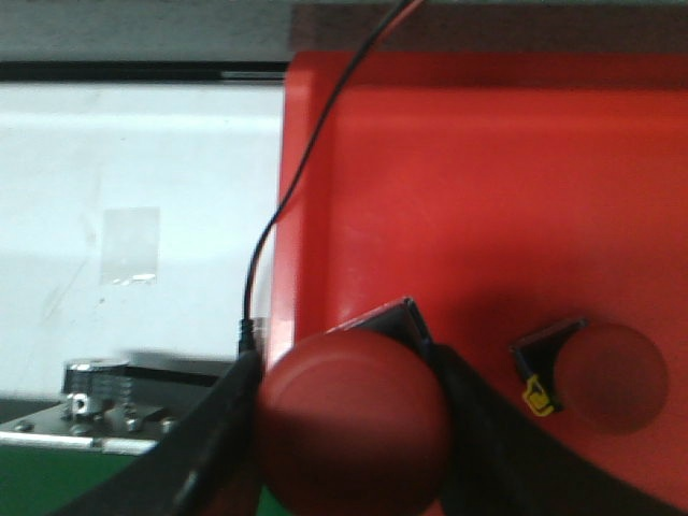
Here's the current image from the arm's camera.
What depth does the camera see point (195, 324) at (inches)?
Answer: Its depth is about 10.8 inches.
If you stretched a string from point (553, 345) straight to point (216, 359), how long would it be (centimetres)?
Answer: Estimated: 16.1 centimetres.
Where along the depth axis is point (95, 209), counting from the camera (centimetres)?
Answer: Somewhere near 28.8 centimetres.
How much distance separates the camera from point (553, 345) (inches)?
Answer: Roughly 8.8 inches from the viewpoint.
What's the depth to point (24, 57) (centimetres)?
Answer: It's roughly 28.0 centimetres from the lens.
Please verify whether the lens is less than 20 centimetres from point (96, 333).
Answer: No.
